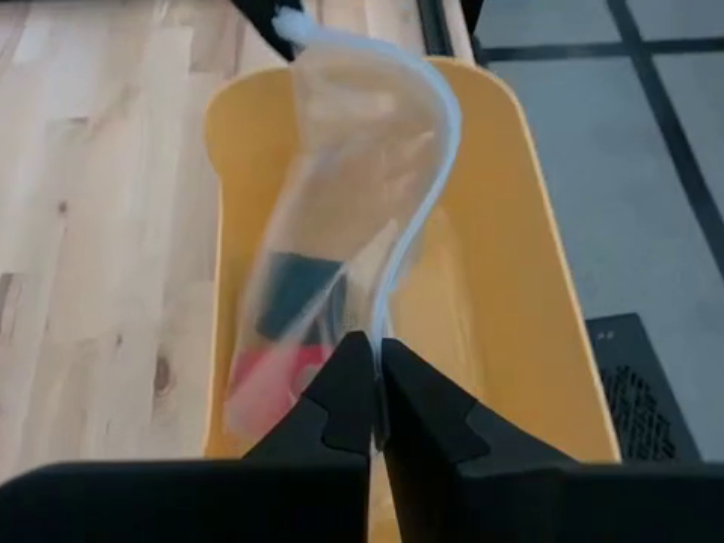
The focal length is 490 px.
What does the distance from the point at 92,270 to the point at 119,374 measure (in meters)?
0.090

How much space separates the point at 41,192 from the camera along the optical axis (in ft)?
1.290

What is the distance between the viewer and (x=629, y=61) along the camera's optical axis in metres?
1.672

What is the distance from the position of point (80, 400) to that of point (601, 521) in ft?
1.185

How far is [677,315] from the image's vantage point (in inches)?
50.72

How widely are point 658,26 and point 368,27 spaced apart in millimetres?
1729

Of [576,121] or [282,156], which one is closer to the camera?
[282,156]

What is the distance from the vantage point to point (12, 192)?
0.392 m

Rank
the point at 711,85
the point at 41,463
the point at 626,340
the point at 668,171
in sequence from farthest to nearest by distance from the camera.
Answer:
the point at 711,85, the point at 668,171, the point at 626,340, the point at 41,463

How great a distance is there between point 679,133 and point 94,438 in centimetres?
176.2

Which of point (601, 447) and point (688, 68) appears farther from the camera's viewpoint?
point (688, 68)

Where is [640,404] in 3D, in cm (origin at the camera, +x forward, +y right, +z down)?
(63.3, 34.8, 16.8)

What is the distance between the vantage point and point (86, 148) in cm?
41.5

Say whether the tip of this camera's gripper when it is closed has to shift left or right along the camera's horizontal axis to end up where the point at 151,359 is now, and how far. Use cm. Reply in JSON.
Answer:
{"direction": "left", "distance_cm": 15.2}

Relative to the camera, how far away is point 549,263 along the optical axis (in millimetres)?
251

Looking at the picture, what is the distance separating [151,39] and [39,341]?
317 mm

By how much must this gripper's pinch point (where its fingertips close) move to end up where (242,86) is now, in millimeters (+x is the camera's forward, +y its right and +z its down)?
(178, -75, -130)

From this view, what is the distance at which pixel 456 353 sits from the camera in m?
0.342

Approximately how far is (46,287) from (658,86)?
6.040 ft

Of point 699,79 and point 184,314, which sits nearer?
point 184,314

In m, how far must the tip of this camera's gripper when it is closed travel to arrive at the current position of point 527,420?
0.198

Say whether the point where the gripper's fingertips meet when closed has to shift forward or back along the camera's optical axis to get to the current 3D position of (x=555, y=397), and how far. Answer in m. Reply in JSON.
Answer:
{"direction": "forward", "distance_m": 0.134}

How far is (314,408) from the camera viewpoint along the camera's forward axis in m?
0.070

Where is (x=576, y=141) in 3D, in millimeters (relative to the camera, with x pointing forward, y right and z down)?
(1512, 644, -393)

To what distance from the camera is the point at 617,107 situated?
157.6cm

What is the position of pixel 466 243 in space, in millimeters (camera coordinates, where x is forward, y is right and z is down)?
(365, 76, -20)

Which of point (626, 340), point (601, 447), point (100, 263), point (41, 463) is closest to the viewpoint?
point (601, 447)
